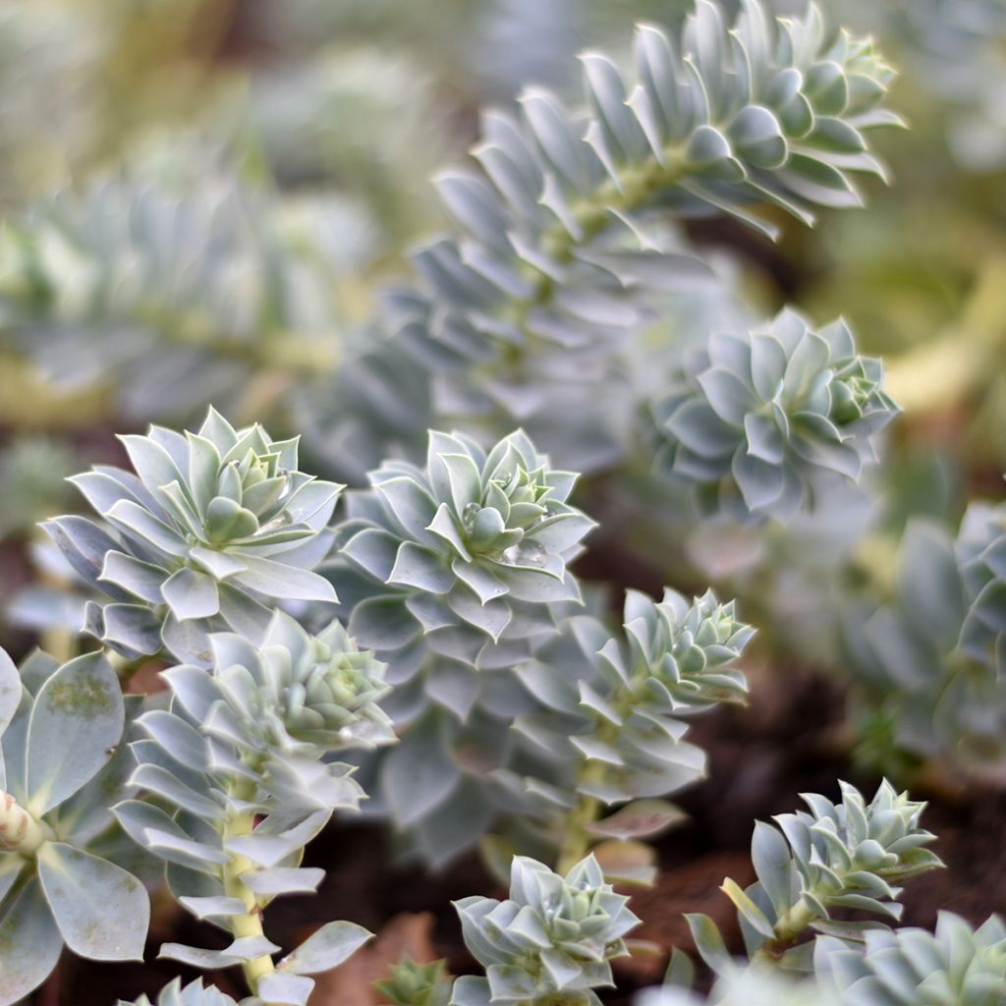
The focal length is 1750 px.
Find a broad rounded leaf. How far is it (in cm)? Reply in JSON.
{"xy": [94, 904], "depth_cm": 33.6}
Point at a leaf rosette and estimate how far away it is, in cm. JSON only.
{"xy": [197, 537], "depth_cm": 33.5}
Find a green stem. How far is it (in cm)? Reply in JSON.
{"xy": [240, 887], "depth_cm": 33.0}
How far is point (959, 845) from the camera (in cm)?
41.5
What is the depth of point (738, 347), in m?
0.390
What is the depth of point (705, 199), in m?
0.398
